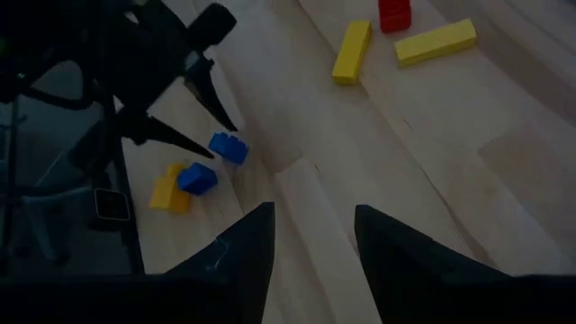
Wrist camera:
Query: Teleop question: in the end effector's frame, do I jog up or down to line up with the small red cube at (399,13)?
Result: up
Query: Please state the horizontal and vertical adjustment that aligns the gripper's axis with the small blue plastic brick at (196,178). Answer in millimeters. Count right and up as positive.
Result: (-118, -76)
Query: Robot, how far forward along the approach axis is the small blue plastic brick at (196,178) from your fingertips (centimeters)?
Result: 20.5
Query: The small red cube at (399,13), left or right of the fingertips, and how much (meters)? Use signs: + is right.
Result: 0.103
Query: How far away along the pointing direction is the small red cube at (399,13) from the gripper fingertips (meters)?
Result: 0.247
